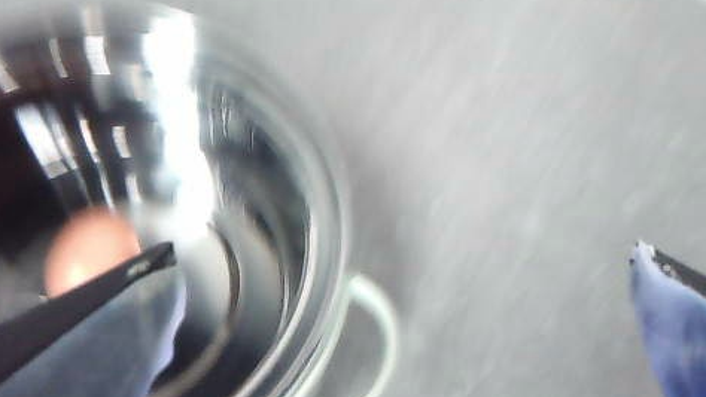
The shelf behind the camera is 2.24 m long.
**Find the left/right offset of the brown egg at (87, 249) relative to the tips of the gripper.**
Left: 0.165 m

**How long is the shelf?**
The shelf is 2.24 m long.

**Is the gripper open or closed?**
The gripper is open.

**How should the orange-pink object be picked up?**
Gently, with a light grip.

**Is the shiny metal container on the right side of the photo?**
No, the shiny metal container is on the left side.

